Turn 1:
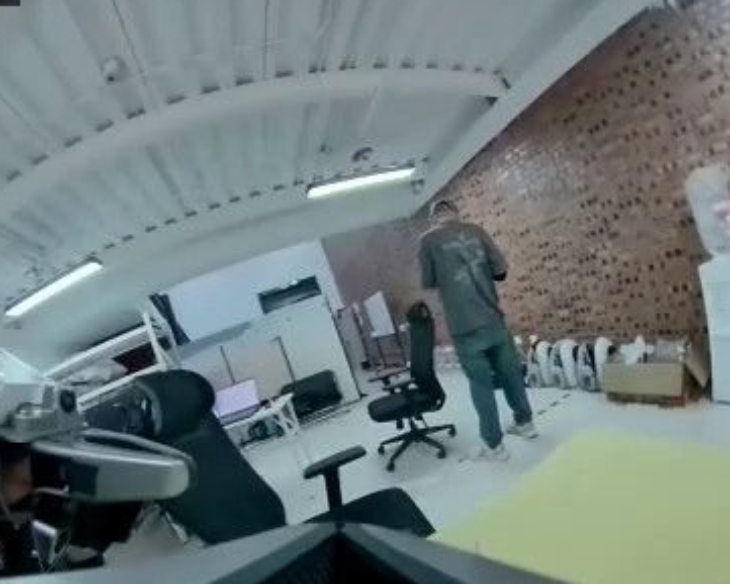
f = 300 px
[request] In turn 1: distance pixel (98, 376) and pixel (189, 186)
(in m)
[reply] 2.85
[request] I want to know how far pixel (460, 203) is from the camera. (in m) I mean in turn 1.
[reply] 3.67
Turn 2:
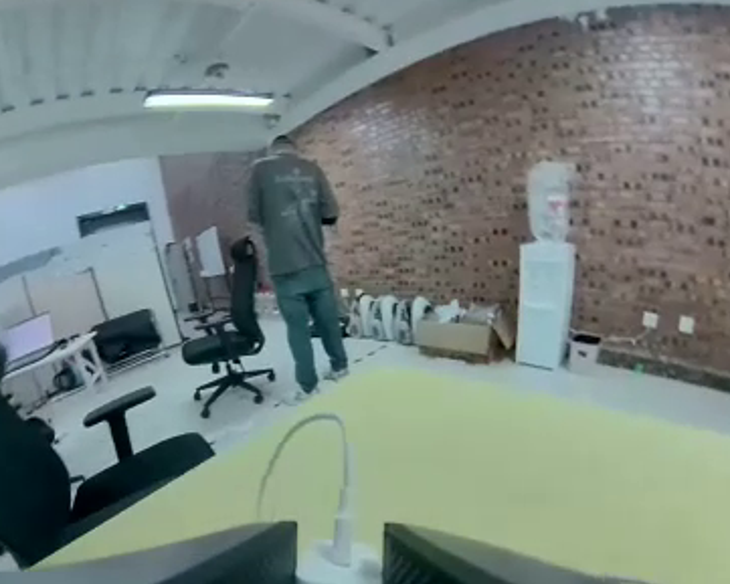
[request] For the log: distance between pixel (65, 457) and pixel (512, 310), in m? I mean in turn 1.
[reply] 3.61
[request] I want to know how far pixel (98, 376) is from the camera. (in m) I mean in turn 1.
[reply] 3.15
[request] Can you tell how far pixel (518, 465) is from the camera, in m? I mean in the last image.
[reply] 0.25
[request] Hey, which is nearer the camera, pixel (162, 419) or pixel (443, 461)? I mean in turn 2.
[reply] pixel (443, 461)
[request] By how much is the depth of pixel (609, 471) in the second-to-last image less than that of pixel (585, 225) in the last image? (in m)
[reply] 1.53
